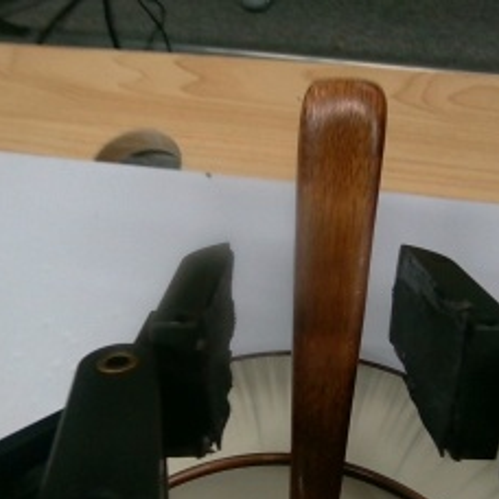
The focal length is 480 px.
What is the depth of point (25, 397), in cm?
18.5
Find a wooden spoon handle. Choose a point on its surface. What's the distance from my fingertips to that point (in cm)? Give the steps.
Where the fingertips would meet: at (303, 290), depth ≈ 11.2 cm
Wooden spoon handle: at (342, 123), depth ≈ 6.3 cm
Ahead = object depth − fingertip depth = 6.3 − 11.2 = -4.9 cm
Right of the fingertips ≈ 0.1 cm
Down from the fingertips ≈ -2.5 cm
Straight-line distance = √(ahead² + right² + down²) = √((-4.9)² + 0.1² + (-2.5)²) = 5.5 cm
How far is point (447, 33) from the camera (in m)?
1.174
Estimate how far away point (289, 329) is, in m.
0.188
